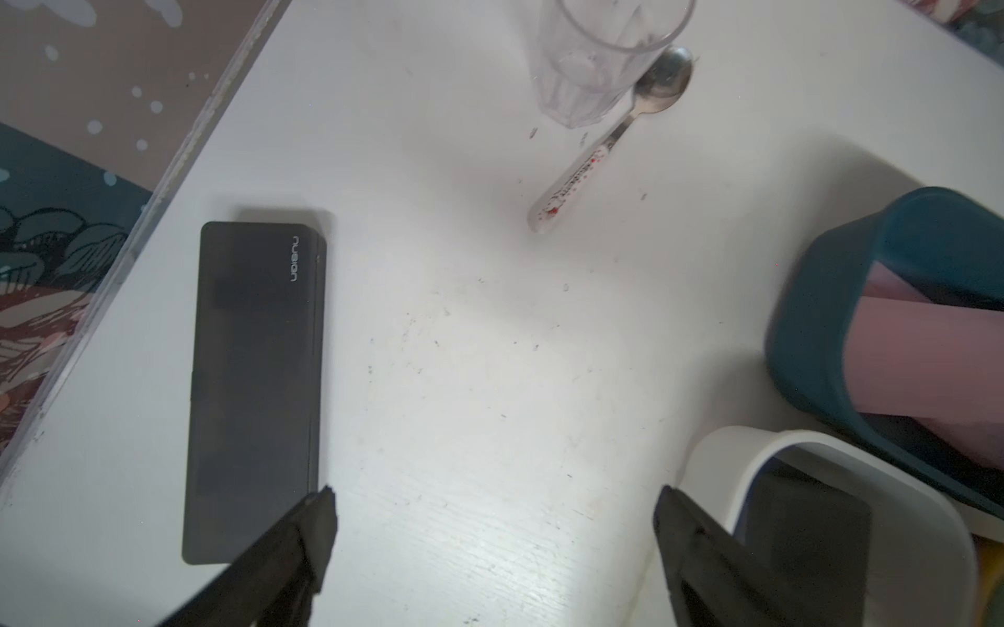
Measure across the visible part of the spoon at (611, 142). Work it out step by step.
Physical size ≈ 17.3 cm
Edges: (534, 231), (690, 52)
Size in the image = √((690 - 534)² + (231 - 52)²) = 237 px
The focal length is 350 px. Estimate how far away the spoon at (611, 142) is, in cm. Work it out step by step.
Distance = focal length · physical size / size in the image = 350 · 17.3 / 237 = 25.5 cm
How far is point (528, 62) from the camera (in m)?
0.28
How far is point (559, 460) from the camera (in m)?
0.26
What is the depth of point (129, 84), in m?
0.24
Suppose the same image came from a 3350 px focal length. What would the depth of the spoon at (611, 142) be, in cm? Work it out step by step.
Distance = focal length · physical size / size in the image = 3350 · 17.3 / 237 = 244.5 cm
